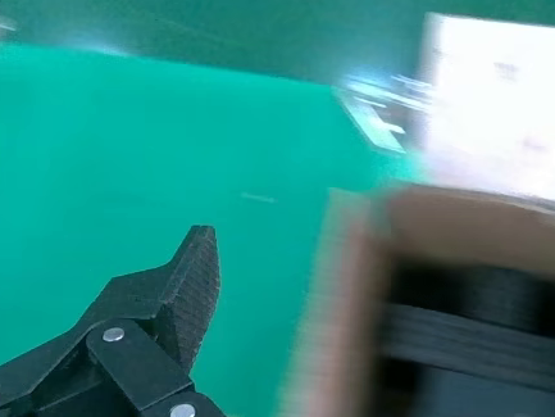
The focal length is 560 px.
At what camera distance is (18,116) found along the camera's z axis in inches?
25.58

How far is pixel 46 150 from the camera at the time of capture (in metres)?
0.632

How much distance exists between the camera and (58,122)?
2.078 ft

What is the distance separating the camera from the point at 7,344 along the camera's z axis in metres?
0.613

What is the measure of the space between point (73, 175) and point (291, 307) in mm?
271

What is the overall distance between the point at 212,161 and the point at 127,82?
0.433 ft

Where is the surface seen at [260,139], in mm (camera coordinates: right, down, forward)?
(-14, -68, 559)

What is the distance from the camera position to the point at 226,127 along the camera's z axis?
572 mm

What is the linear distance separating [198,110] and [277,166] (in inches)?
4.12

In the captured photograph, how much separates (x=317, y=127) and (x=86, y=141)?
0.247 meters

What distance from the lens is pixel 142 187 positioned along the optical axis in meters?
0.590

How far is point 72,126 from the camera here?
0.627m

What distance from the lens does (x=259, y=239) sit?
0.543 meters

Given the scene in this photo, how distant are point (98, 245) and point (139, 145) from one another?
0.109 meters

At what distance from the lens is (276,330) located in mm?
524

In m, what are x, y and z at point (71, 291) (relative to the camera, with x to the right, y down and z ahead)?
(-0.203, 0.084, 0.596)

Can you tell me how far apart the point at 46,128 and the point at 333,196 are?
1.061 feet

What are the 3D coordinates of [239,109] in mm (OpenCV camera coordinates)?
(-36, -98, 572)
